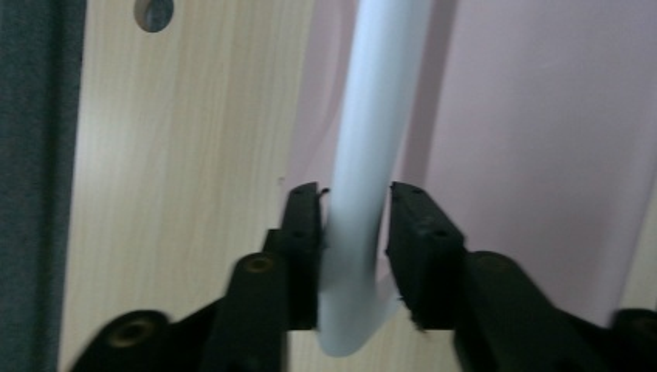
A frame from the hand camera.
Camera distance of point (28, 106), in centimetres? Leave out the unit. 118.5
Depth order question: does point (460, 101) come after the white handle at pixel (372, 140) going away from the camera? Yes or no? yes
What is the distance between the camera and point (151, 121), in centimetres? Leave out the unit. 37.0
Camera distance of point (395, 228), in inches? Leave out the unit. 3.8
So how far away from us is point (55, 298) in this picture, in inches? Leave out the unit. 47.2
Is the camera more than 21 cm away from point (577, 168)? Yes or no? yes
